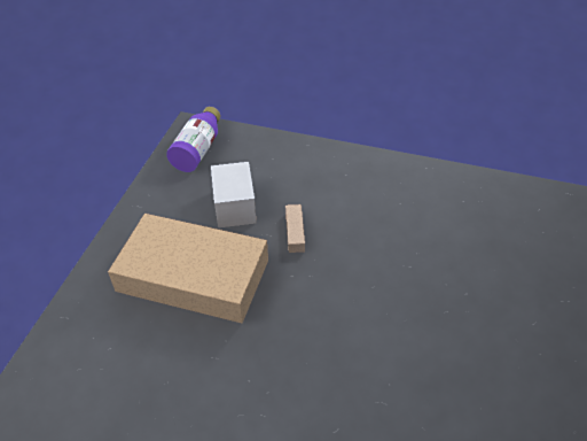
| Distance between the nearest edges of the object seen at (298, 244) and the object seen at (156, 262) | 3.2cm |
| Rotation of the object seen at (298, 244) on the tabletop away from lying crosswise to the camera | 86 degrees |
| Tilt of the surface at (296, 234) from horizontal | 0 degrees |
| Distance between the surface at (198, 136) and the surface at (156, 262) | 25.6cm |
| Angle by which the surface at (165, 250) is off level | 0 degrees |
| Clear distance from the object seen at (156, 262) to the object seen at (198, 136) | 13.6cm |
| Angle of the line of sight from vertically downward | 43 degrees |
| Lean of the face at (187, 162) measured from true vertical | 0 degrees |
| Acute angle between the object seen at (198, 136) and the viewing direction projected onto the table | 19 degrees |
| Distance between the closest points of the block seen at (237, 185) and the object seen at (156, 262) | 3.8cm |
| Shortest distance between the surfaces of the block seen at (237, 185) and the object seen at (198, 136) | 4.7cm |
